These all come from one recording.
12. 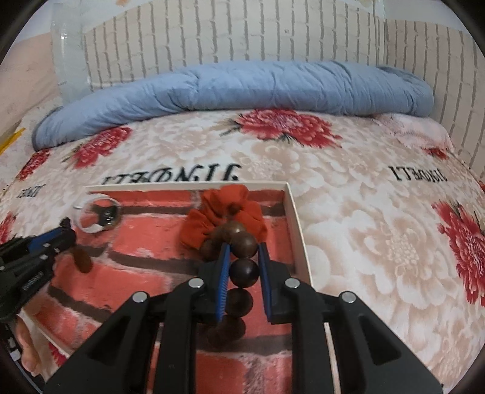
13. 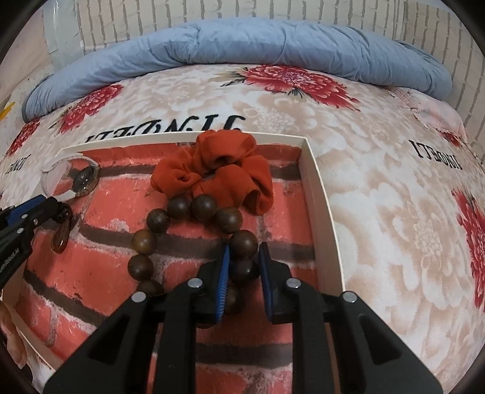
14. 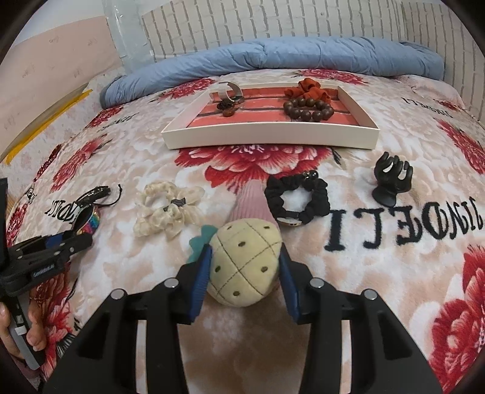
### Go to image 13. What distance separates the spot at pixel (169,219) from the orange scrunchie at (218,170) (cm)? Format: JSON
{"answer_cm": 5.3}

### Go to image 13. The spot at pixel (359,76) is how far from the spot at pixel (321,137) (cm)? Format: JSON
{"answer_cm": 45.1}

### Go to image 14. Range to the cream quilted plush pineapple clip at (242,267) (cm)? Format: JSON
{"answer_cm": 10.0}

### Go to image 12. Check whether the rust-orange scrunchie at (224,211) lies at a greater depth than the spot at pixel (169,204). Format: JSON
{"answer": false}

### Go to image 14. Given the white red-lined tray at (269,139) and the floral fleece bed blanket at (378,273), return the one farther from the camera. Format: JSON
{"answer": "white red-lined tray"}

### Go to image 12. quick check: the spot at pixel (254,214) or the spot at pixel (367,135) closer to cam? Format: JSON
{"answer": "spot at pixel (254,214)"}

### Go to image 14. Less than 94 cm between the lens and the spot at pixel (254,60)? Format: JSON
{"answer": true}

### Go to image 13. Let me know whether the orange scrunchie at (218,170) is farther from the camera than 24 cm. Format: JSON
{"answer": false}

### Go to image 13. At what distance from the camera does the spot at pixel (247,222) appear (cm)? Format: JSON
{"answer_cm": 14.9}

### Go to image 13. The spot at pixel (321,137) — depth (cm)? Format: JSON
{"answer_cm": 20.7}

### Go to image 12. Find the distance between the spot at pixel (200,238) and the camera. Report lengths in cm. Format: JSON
{"answer_cm": 17.9}

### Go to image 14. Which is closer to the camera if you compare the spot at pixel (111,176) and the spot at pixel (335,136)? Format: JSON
{"answer": "spot at pixel (335,136)"}

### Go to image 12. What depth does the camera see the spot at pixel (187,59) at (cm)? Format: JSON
{"answer_cm": 74.5}

